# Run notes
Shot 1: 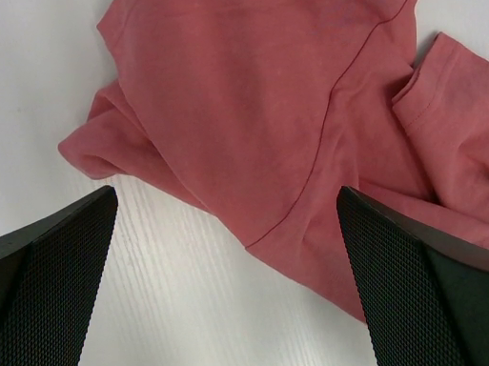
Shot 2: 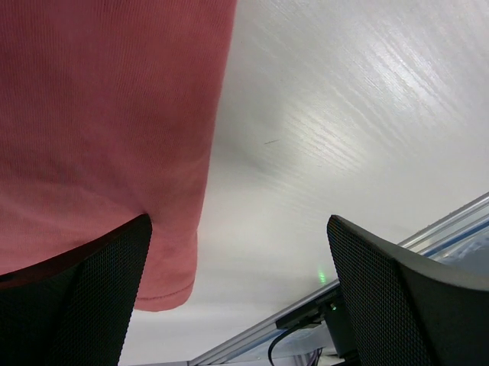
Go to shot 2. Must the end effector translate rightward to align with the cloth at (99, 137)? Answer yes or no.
no
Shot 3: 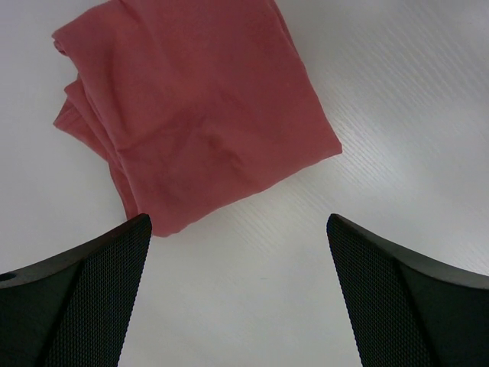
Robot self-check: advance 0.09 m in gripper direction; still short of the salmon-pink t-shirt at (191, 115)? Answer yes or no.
yes
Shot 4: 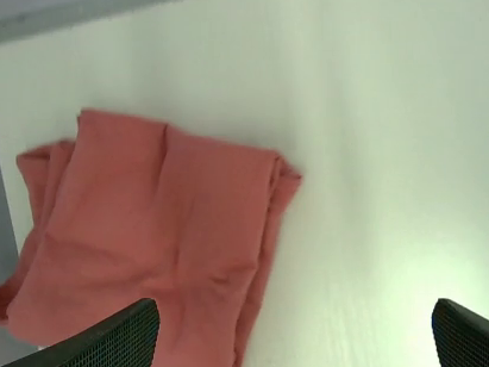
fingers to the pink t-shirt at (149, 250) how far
roughly 0.223 m
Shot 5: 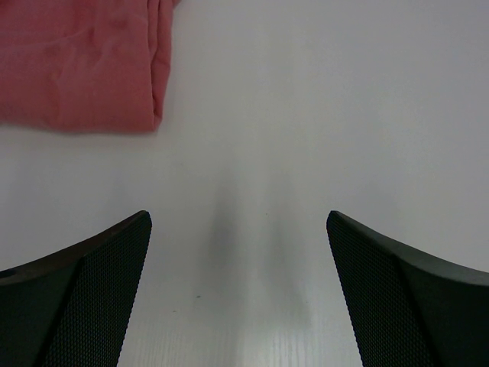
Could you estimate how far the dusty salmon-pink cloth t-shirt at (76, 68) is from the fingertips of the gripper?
roughly 0.196 m
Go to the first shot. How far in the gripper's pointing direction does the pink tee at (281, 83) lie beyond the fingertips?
roughly 0.102 m
